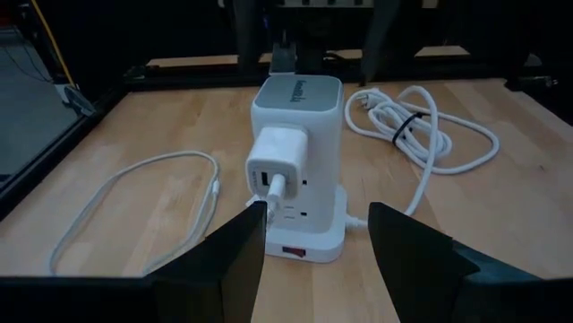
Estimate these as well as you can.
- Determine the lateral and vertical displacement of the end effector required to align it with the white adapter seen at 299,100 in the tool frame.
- Move 0.003 meters left and 0.030 meters up.
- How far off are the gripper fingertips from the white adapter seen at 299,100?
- Something like 0.098 meters.
